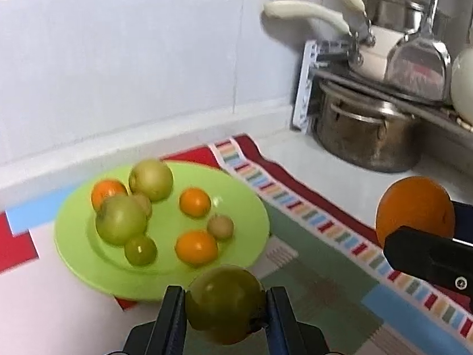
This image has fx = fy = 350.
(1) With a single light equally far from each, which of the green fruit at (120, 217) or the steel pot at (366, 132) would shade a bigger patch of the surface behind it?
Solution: the steel pot
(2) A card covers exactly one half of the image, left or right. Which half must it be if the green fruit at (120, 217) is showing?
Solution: right
